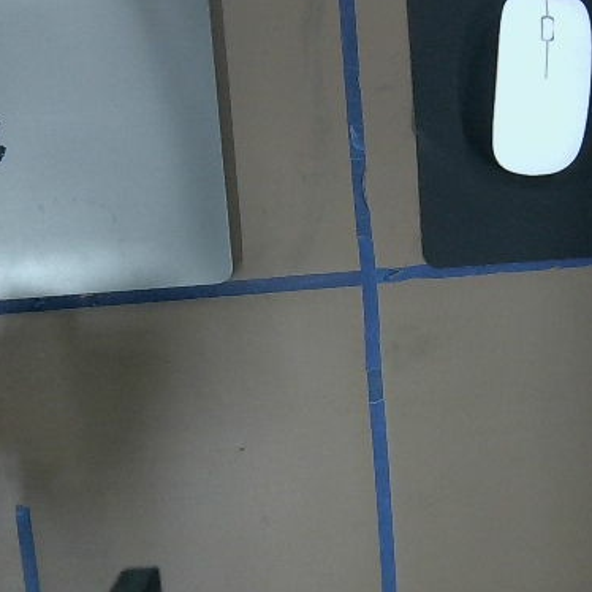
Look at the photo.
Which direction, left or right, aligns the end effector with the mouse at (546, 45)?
right
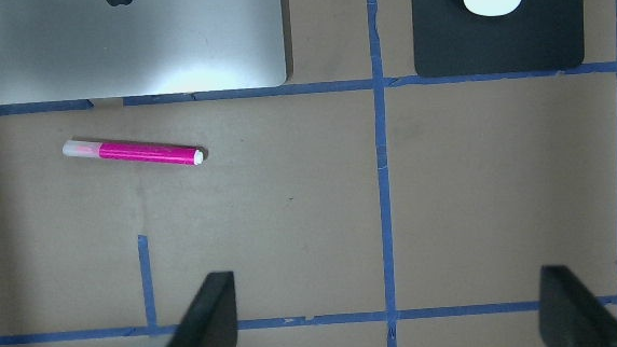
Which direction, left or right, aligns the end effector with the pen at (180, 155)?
left
